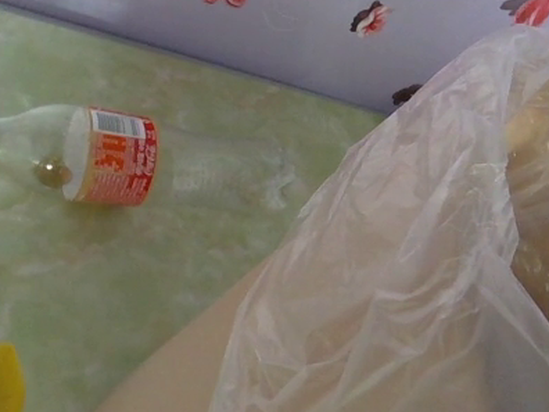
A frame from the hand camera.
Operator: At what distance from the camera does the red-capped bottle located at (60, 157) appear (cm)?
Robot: Close to 35.4 centimeters.
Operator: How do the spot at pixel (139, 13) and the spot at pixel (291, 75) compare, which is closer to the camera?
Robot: The spot at pixel (139, 13) is the nearer one.
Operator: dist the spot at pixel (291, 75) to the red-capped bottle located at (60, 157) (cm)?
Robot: About 29.5 centimeters apart.
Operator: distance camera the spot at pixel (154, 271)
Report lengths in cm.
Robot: Close to 38.2 centimeters.
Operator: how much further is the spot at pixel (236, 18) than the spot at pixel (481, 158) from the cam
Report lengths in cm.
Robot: Around 39.6 centimeters, I think.
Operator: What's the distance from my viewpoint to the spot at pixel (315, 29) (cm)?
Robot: Its depth is about 52.6 centimeters.
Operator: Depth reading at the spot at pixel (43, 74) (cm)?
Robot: The camera is 40.2 centimeters from the spot at pixel (43, 74).
